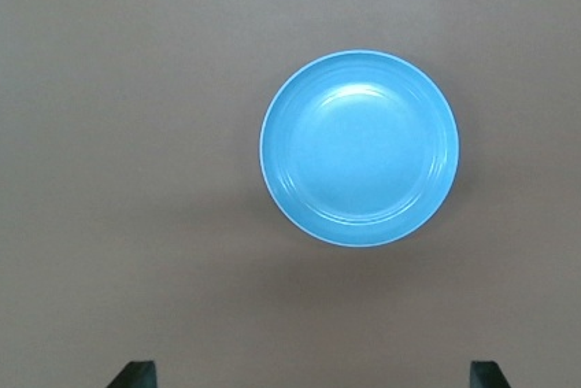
The remaining forward travel before the fingers are even with the blue plate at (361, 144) is 0.390 m.
The lateral move that lines the hand up with the blue plate is 0.023 m to the right.
To face the blue plate head-on, the arm should shift in its camera frame up.
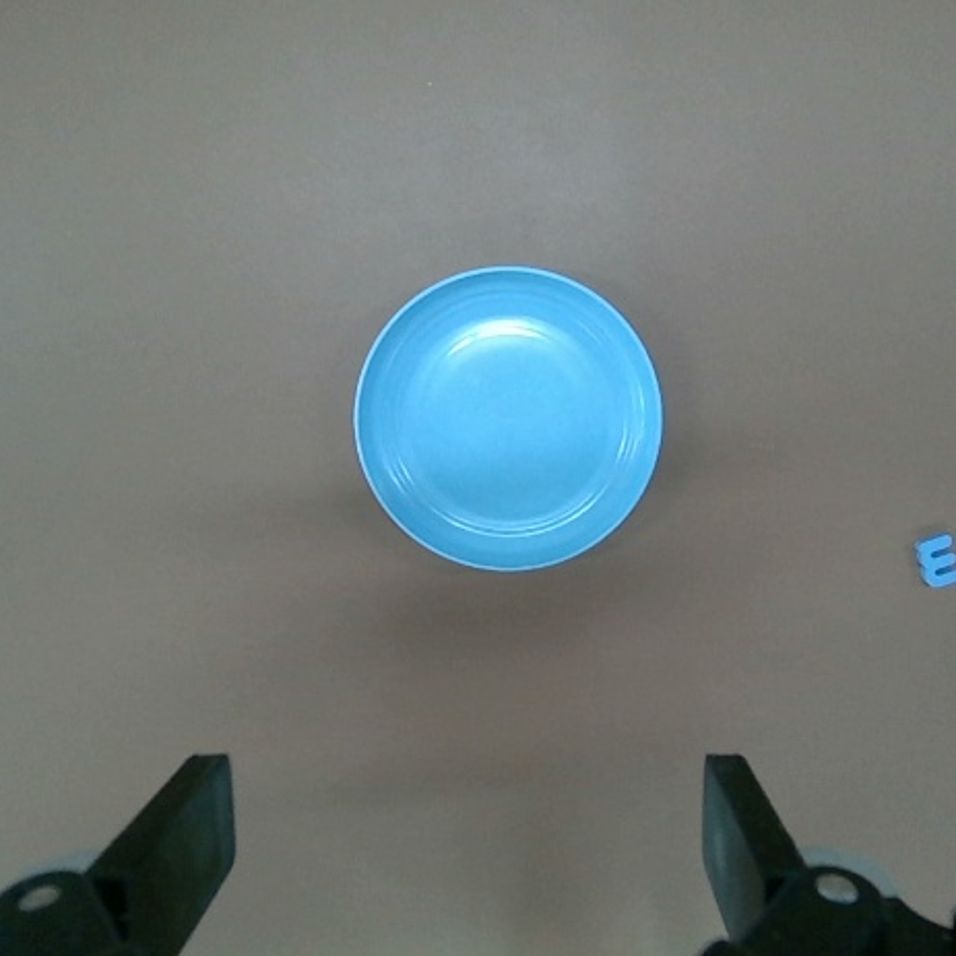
The remaining forward travel before the fingers are even with the blue plate at (506, 409) is 0.376 m.
To face the blue plate at (506, 409) head-on, the arm should shift in its camera frame up.
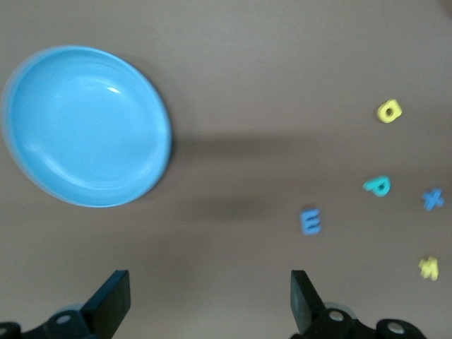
The remaining forward travel before the fingers are even with the blue plate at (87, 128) is 0.197 m.
To face the blue plate head-on, the arm should shift in its camera frame up.
